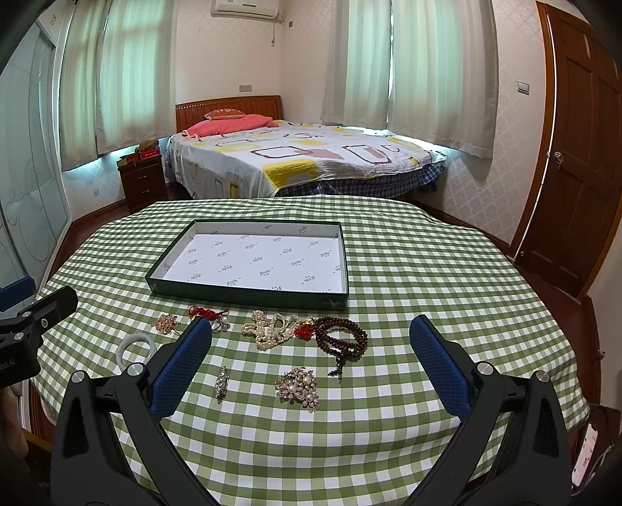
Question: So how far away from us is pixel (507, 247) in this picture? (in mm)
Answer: 1327

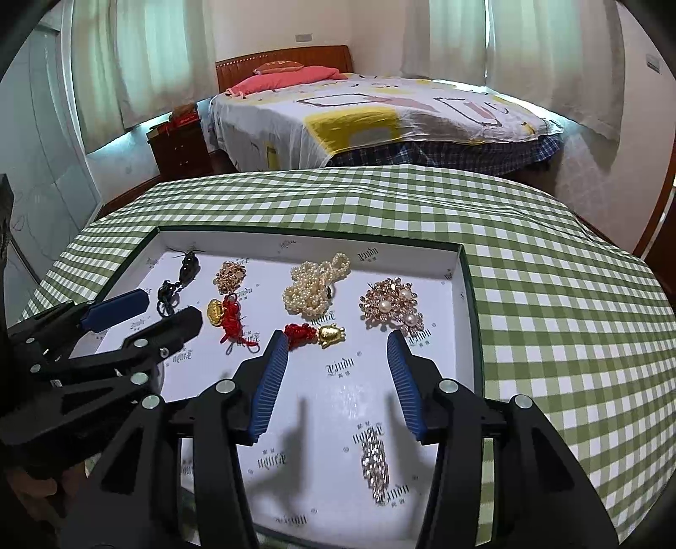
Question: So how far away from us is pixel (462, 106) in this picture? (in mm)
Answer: 717

